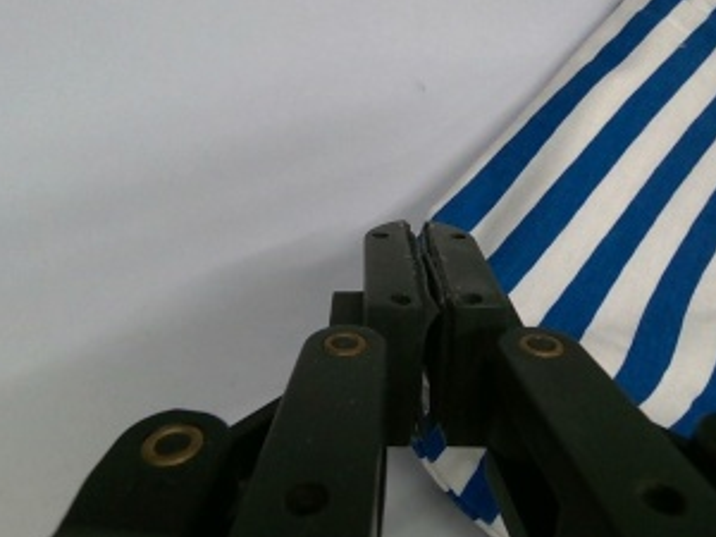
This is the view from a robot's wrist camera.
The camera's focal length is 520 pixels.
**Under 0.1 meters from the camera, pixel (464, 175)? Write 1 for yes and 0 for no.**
0

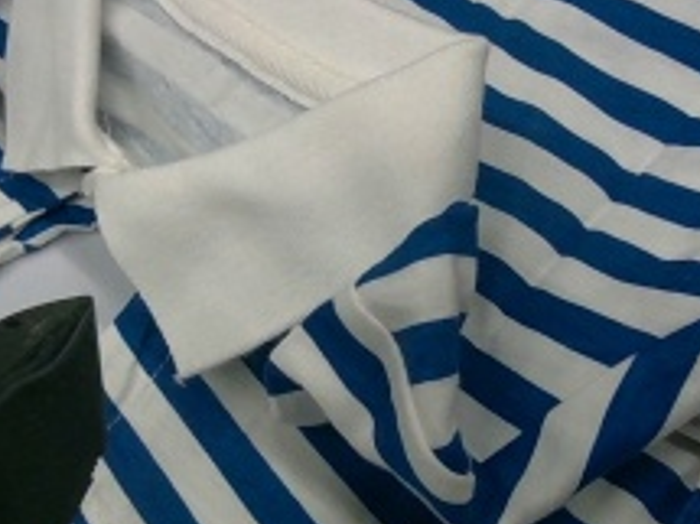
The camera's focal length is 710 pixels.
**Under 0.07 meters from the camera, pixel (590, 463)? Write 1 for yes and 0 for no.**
0

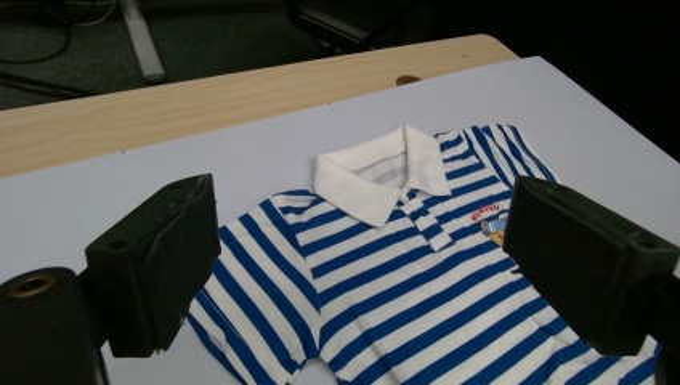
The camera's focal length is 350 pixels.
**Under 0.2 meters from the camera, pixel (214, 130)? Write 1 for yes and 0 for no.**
0

